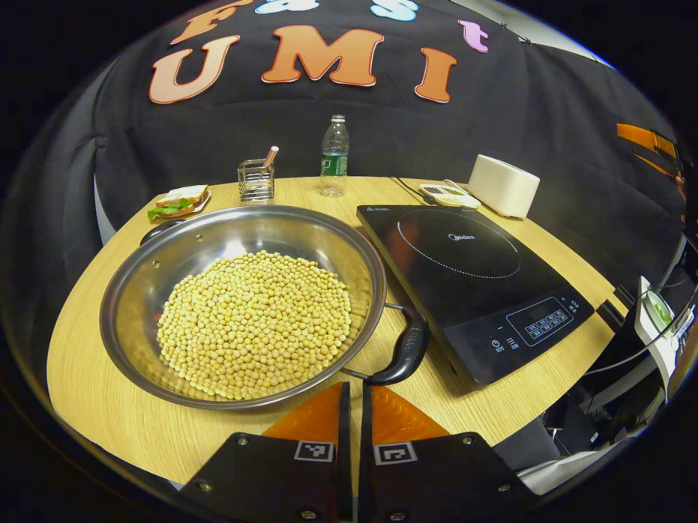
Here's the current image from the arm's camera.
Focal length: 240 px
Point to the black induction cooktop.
x=474, y=282

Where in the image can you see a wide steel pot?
x=175, y=270

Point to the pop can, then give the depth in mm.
Not found.

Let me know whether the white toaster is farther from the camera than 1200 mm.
Nope.

